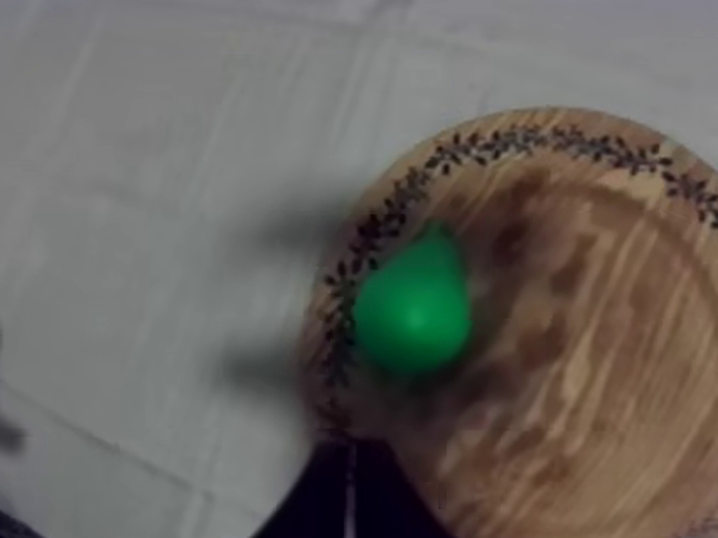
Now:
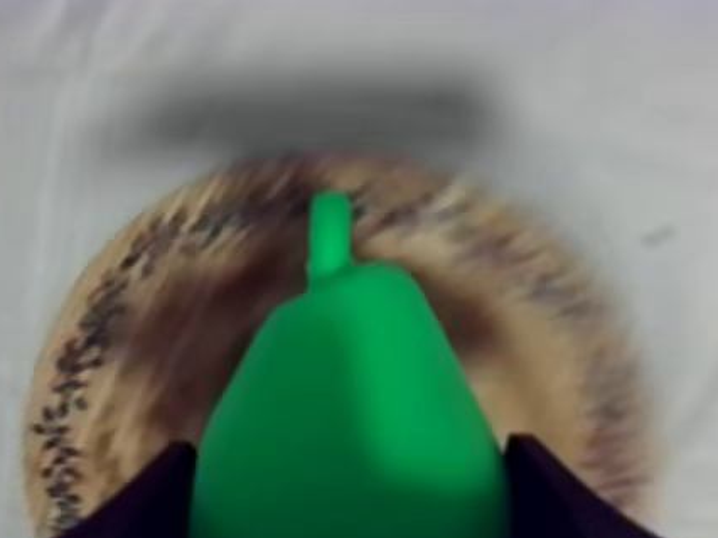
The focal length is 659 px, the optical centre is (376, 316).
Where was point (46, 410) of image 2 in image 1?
[336, 267]
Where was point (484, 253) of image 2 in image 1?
[678, 194]
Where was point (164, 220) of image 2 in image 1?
[461, 137]
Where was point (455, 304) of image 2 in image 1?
[662, 225]
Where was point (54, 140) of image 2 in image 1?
[373, 72]
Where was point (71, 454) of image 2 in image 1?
[350, 305]
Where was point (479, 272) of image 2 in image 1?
[675, 206]
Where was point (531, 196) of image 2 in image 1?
[715, 161]
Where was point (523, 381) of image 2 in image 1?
[704, 288]
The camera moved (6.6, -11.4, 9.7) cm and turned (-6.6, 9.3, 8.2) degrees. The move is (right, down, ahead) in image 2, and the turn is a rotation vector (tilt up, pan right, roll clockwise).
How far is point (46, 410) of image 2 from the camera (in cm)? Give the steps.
In image 1: (336, 267)
Lens distortion: too large to triangulate
Depth by eye ~ 29.0 cm
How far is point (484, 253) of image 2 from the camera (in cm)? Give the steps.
In image 1: (678, 194)
Lens distortion: too large to triangulate
Depth by eye ~ 28.1 cm
